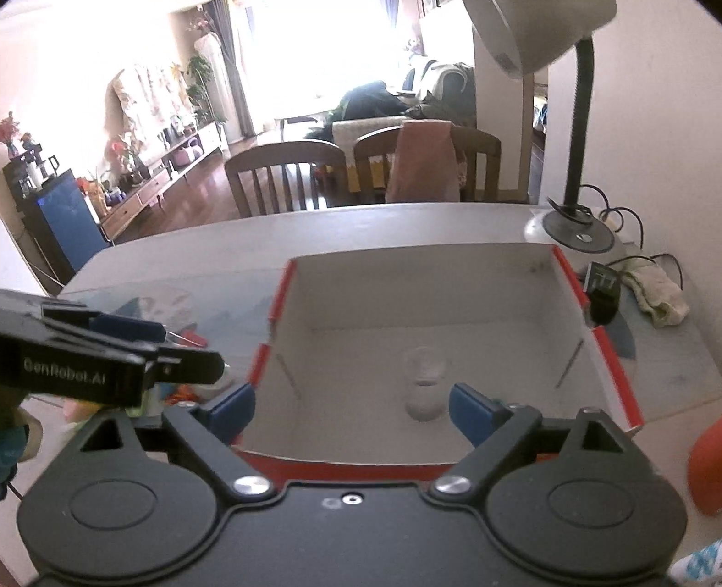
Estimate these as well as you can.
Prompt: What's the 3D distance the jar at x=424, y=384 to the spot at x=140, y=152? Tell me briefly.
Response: Around 361 centimeters, point to point.

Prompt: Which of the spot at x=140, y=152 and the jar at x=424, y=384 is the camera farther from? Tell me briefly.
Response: The spot at x=140, y=152 is deeper.

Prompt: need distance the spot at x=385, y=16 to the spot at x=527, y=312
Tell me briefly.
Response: Just about 460 centimeters.

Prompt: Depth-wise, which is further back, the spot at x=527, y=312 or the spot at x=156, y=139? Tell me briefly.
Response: The spot at x=156, y=139 is the more distant one.

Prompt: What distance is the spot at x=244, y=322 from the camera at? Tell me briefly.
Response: Looks like 44 centimeters.

